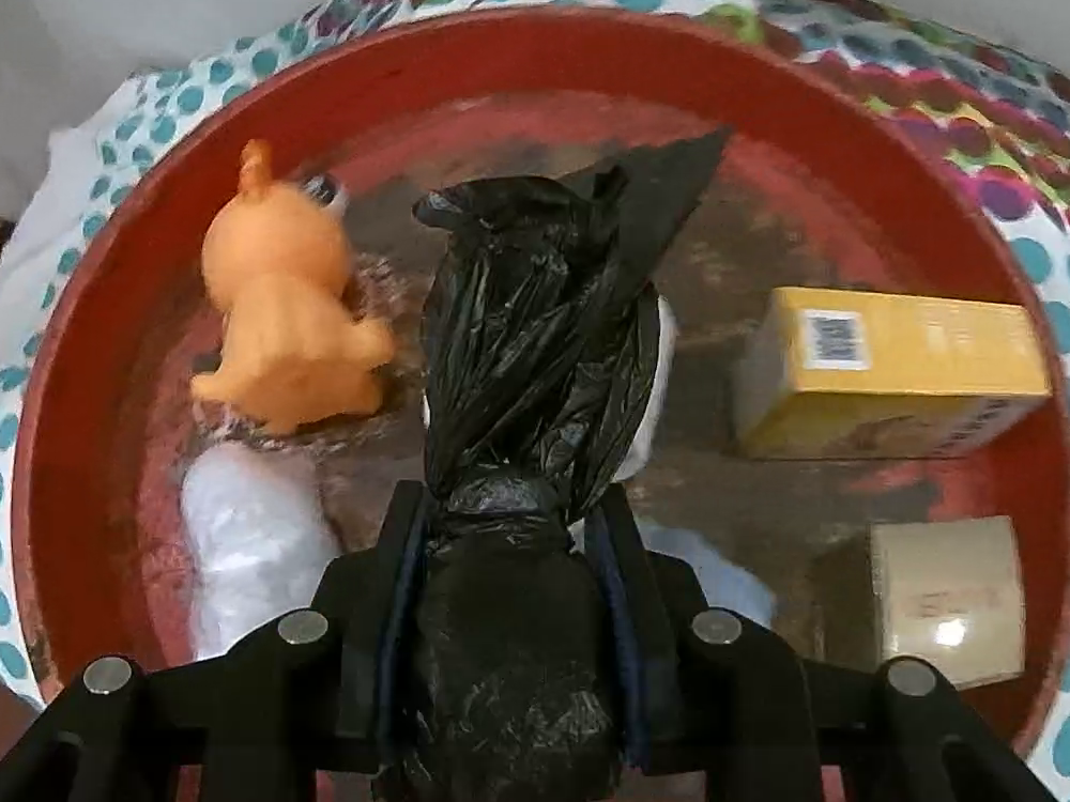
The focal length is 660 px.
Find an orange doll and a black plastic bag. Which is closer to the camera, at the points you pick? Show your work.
Orange doll: at (278, 262), depth ≈ 17.0 cm
Black plastic bag: at (522, 667), depth ≈ 7.7 cm
Depths: 7.7 < 17.0
Closer: black plastic bag
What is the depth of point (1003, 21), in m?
0.290
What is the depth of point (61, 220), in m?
0.433
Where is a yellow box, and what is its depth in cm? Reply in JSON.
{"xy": [843, 373], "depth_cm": 14.6}
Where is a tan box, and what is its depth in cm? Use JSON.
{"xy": [938, 590], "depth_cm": 12.4}
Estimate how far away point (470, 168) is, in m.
0.244
